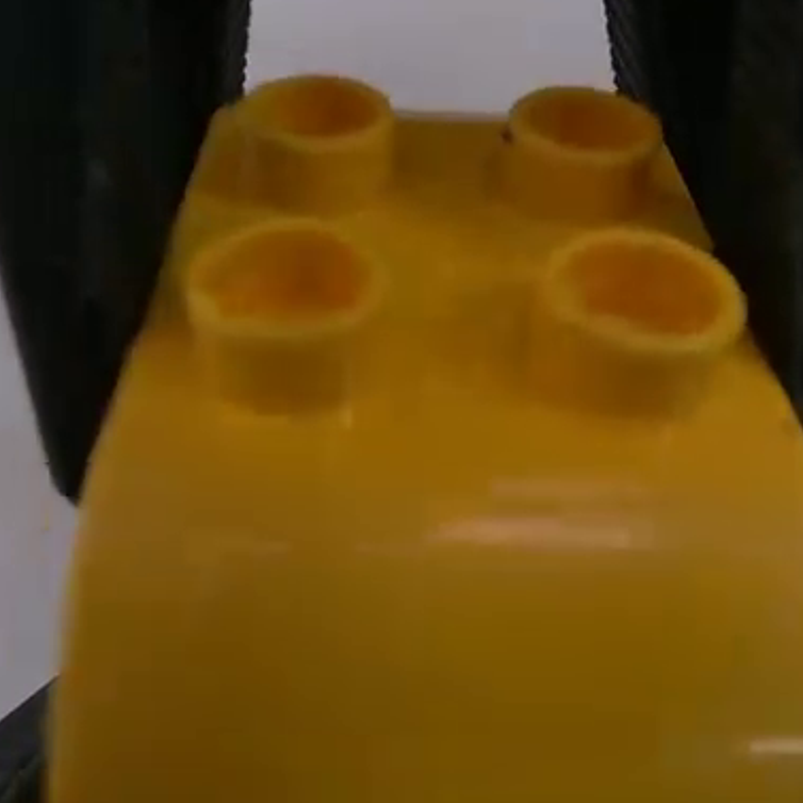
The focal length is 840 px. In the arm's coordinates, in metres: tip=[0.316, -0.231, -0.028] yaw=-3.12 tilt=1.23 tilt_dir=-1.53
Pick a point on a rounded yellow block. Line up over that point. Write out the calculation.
Rounded yellow block: pixel (454, 682)
Spot straight below the gripper: (412, 669)
Error right in the picture ≈ 0.003 m
Error up in the picture ≈ -0.027 m
Picture right, in the arm's axes = (cos(yaw), sin(yaw)) = (cos(-3.12), sin(-3.12)) = (-1.000, -0.022)
Picture up, in the arm's axes = (-sin(yaw), cos(yaw)) = (0.022, -1.000)
Move = error right × picture right + error up × picture up = 0.003 × (-1.000, -0.022) + (-0.027) × (0.022, -1.000) = (-0.004, 0.027) m
Goal = tip + move = (0.316, -0.231) + (-0.004, 0.027) = (0.312, -0.204) m
Length of the move = √((-0.004)² + 0.027²) = 0.027 m
Already lined up (within 0.02 m)? 0.027 ≥ 0.02, so no
